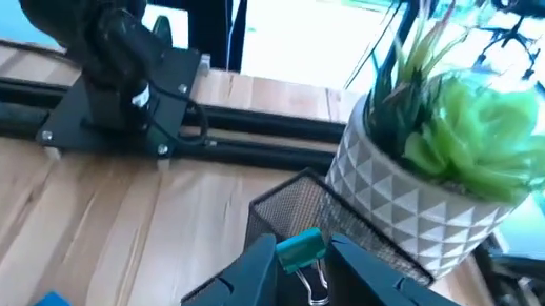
Q1. If the items were listed from top to bottom as they appear in the image, would the small teal binder clip at <299, 247> come after the black frame rail at <255, 154>? Answer in JSON.
A1. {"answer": "yes"}

Q2. After exchanging the two side halves of this picture, would the right half contain the part of the white faceted pot at <434, 200>? Answer in JSON.
A2. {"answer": "no"}

Q3. If they were exactly equal in size, which would fill less of the frame: the black frame rail at <255, 154> or the small teal binder clip at <299, 247>? Answer in JSON.
A3. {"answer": "the black frame rail"}

